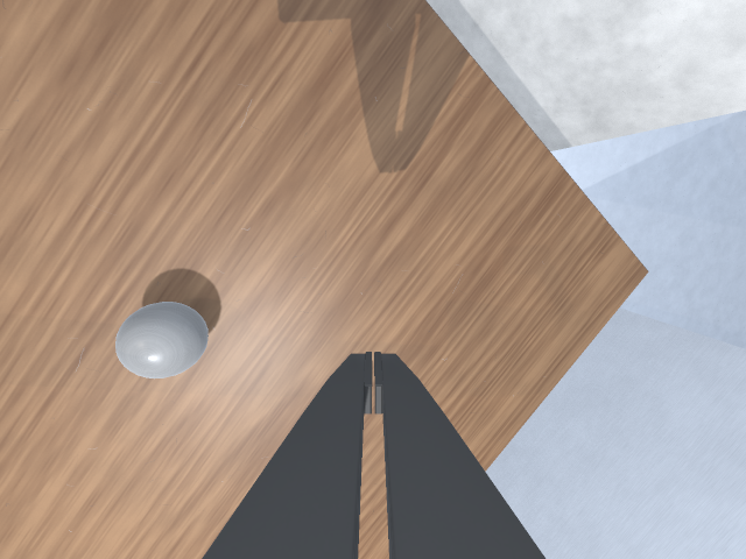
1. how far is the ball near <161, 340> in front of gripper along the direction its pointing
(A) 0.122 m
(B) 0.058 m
(B)
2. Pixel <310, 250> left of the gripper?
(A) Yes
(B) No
(A)
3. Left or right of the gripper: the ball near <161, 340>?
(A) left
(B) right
(A)
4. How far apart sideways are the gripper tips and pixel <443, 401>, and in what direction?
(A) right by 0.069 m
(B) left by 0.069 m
(A)
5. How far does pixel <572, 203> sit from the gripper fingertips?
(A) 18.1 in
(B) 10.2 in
(B)
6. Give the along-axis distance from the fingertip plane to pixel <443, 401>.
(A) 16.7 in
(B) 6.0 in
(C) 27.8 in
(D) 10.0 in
(B)
